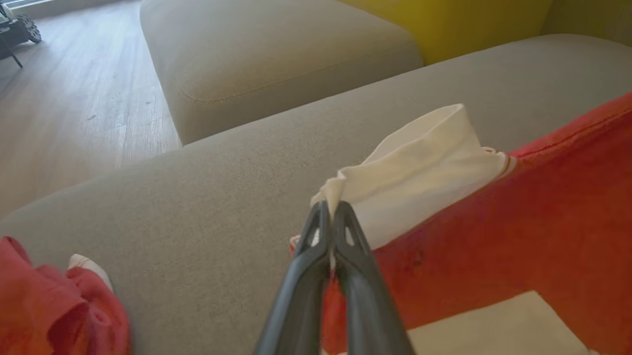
Prompt: How far from the camera would you say the spot at pixel (155,330) is? Measure in centimeters.
Response: 19.4

Prompt: please estimate depth for the white sleeve at (417,168)
Measure in centimeters.
Response: 13.4

Prompt: What's the depth of the spot at pixel (145,196) in this frame? Measure in centimeters.
Response: 28.9

